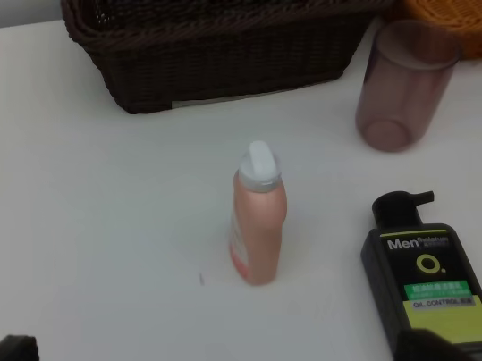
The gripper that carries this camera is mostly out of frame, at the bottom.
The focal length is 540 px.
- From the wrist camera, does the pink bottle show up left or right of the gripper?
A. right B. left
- A
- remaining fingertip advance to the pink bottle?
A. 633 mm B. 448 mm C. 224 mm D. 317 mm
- C
